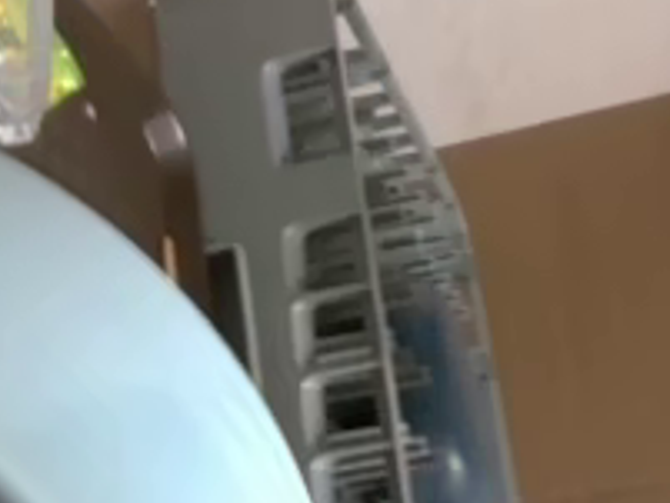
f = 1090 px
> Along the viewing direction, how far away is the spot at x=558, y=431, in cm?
113.3
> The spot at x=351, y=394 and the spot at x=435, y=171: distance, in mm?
431
